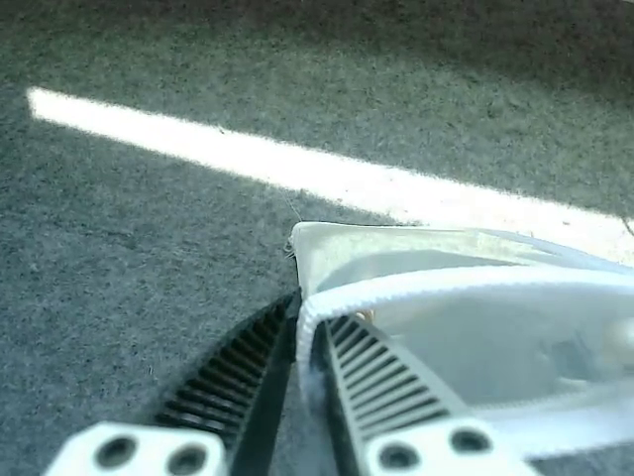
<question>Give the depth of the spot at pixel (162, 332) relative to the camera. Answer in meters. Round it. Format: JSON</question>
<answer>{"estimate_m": 0.28}</answer>
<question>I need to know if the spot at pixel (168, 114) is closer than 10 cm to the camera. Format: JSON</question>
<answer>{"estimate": false}</answer>
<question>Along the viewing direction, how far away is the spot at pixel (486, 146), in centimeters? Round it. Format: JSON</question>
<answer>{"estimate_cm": 33}</answer>
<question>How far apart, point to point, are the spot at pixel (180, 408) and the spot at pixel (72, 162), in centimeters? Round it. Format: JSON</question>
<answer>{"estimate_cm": 28}</answer>
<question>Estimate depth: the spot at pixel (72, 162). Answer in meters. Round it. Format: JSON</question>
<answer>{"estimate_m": 0.31}</answer>
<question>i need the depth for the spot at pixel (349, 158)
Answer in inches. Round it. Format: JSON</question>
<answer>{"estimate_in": 13}</answer>
